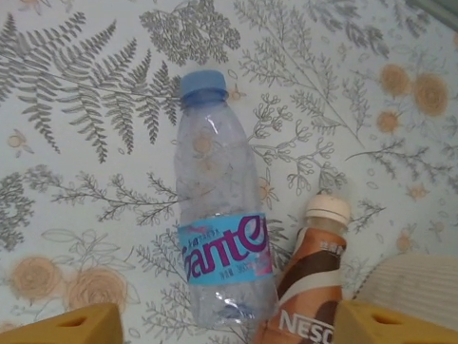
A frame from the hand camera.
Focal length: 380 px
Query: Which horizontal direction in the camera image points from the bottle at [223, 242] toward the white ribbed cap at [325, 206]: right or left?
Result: right
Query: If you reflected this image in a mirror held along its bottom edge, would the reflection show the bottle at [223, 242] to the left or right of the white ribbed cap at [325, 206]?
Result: left
